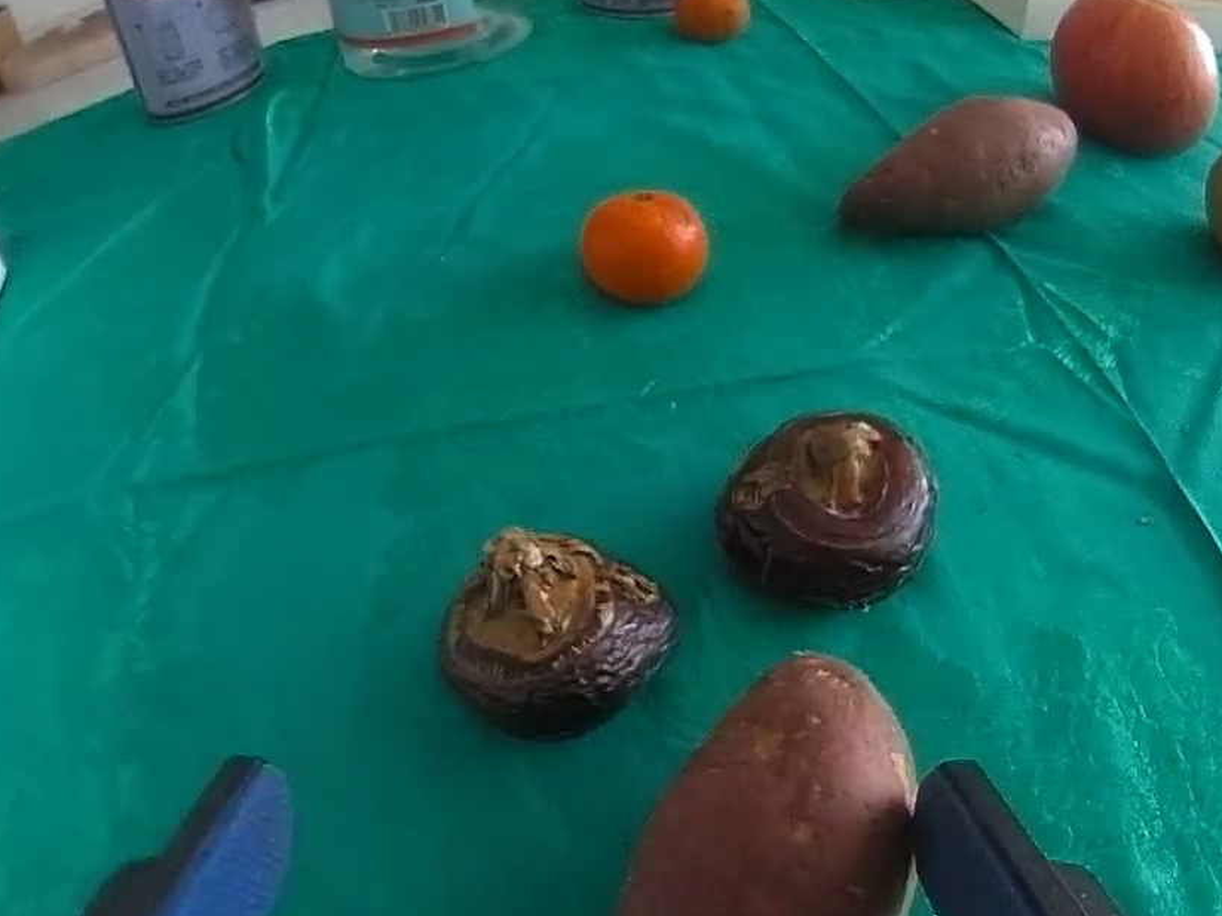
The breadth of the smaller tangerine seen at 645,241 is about 3.2 centimeters.
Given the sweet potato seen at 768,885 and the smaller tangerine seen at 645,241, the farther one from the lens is the smaller tangerine.
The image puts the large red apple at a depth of 25.0 centimeters.
